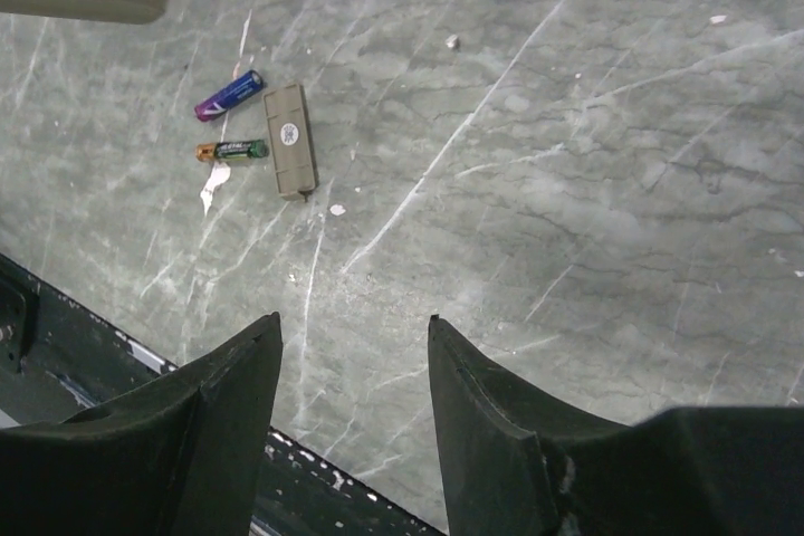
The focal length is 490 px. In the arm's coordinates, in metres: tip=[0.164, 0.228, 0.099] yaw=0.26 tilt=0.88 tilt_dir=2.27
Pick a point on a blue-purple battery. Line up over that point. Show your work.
Blue-purple battery: at (245, 86)
Spot straight below the gripper: (446, 288)
Error right in the image ≈ -0.107 m
Error up in the image ≈ 0.102 m
Image right, in the arm's axes = (cos(yaw), sin(yaw)) = (cos(0.26), sin(0.26)) = (0.966, 0.257)
Image up, in the arm's axes = (-sin(yaw), cos(yaw)) = (-0.257, 0.966)
Move = error right × image right + error up × image up = -0.107 × (0.966, 0.257) + 0.102 × (-0.257, 0.966) = (-0.130, 0.071) m
New position = tip + move = (0.164, 0.228) + (-0.130, 0.071) = (0.034, 0.299) m
Length of the move = √((-0.130)² + 0.071²) = 0.148 m
Lined up already (within 0.02 m)? 0.148 ≥ 0.02, so no
